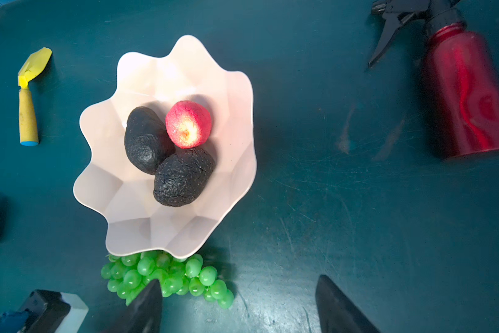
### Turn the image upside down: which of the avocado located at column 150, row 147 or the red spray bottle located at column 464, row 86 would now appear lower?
the red spray bottle

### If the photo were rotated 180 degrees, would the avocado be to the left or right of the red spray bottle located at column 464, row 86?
right

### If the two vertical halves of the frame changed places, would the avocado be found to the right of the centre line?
yes

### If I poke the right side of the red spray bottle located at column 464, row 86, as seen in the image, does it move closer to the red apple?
yes

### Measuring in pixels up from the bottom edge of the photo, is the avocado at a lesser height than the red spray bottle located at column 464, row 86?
yes

